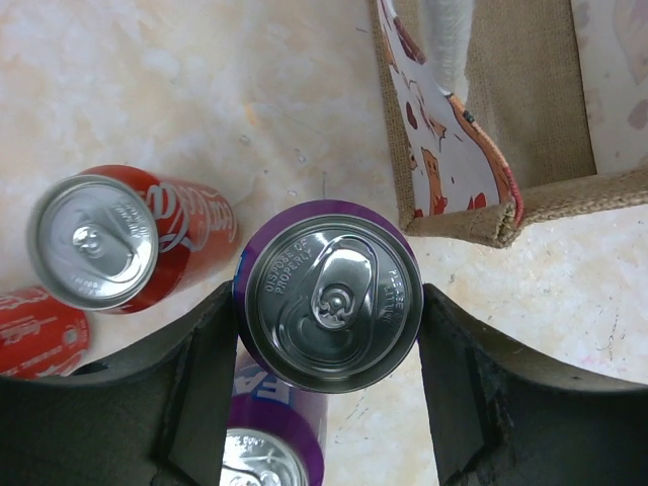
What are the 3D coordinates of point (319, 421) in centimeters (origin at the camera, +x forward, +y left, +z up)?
(19.4, 0.5, -8.8)

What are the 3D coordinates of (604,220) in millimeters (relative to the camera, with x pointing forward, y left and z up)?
(261, -184, 16)

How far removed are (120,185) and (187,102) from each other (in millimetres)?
132

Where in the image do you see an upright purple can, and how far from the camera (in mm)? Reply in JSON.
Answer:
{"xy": [332, 296], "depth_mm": 121}

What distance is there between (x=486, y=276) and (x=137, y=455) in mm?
242

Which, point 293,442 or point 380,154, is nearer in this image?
point 293,442

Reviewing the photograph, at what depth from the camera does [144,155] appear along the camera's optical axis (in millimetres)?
267

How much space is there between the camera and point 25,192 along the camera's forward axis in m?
0.270

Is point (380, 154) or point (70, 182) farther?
point (380, 154)

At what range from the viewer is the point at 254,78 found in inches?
10.28

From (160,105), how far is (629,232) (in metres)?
0.325

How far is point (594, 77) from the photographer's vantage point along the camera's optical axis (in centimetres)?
23.8

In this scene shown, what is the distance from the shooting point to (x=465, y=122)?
0.372 feet

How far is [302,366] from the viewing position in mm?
123

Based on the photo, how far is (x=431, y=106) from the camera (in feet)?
0.436

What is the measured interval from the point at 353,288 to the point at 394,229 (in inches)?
0.88

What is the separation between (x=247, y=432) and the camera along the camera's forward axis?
6.36 inches

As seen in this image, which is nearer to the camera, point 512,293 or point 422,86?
point 422,86
